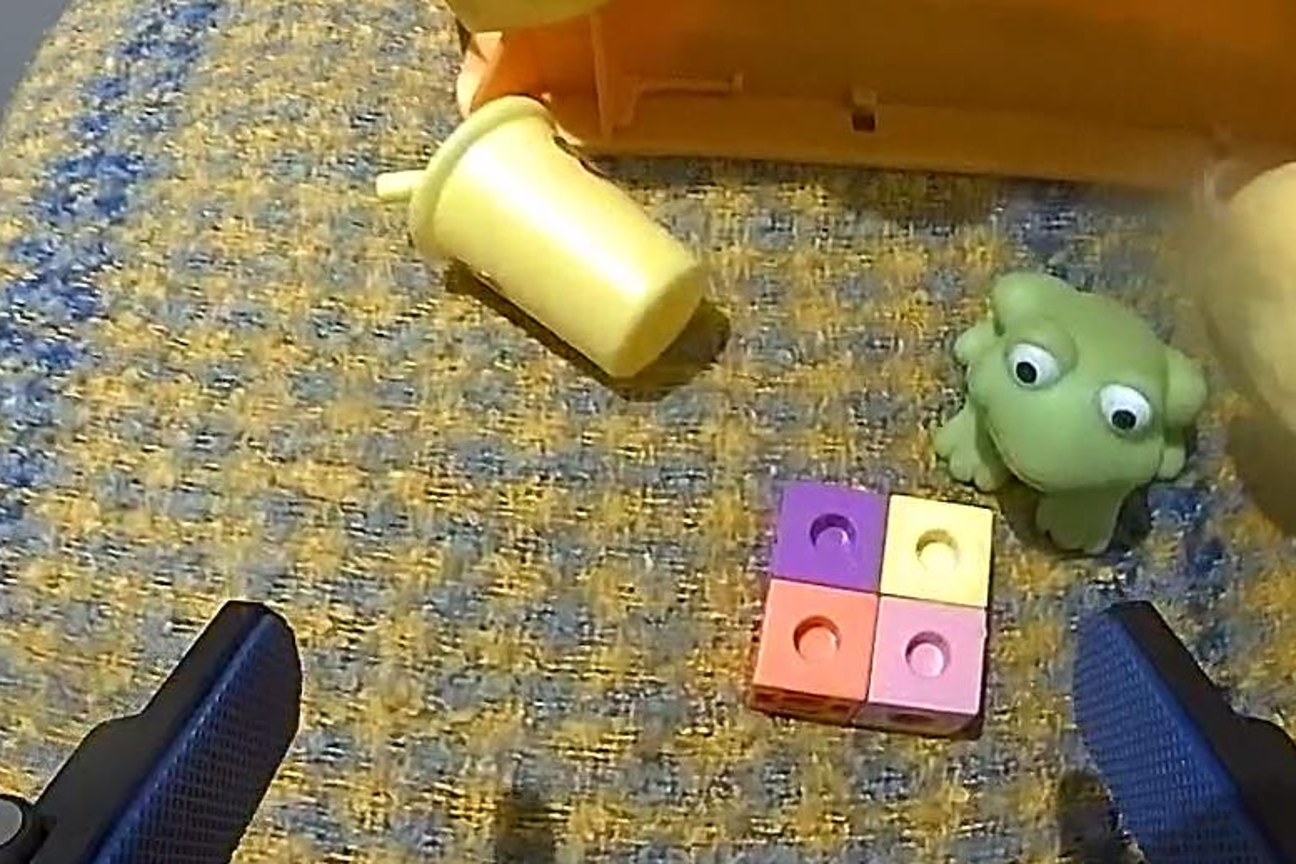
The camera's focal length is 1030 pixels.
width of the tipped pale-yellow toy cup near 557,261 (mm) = 32
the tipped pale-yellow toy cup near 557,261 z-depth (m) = 0.202
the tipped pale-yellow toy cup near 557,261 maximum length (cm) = 6.2
